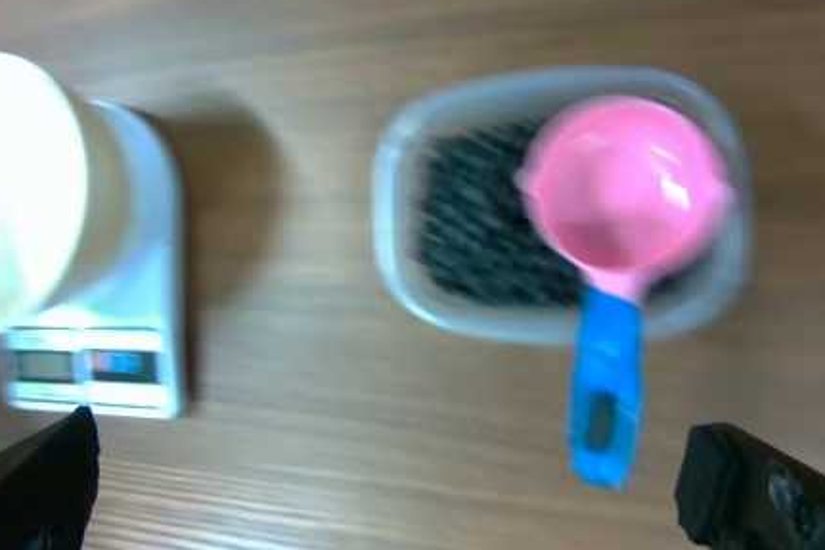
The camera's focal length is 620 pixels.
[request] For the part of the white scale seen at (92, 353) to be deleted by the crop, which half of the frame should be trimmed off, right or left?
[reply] left
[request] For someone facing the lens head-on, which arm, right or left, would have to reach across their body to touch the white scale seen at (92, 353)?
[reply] left
